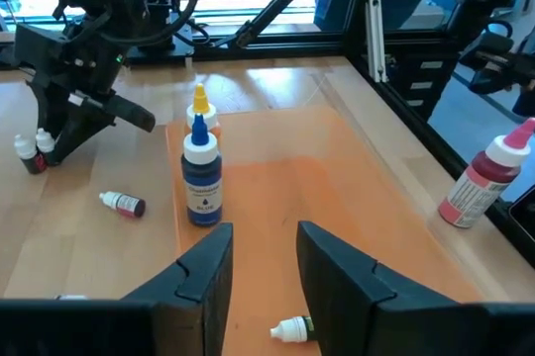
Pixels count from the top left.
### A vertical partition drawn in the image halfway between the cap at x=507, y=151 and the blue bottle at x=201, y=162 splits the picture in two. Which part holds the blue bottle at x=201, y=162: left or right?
Left.

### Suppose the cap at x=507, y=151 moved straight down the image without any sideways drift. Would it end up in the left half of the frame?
No.

